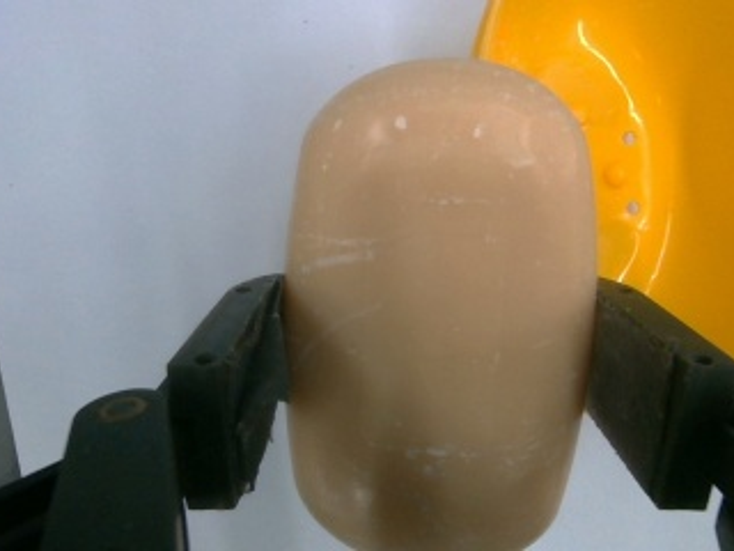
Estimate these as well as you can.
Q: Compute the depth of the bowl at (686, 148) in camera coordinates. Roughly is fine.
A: It's 5 in away.
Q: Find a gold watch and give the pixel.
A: I can't tell, because I don't see any gold watch.
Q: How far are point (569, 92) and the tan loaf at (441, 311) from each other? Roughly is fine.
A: ~4 in
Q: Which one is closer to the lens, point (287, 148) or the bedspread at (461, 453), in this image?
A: This photo doesn't show any bedspread.
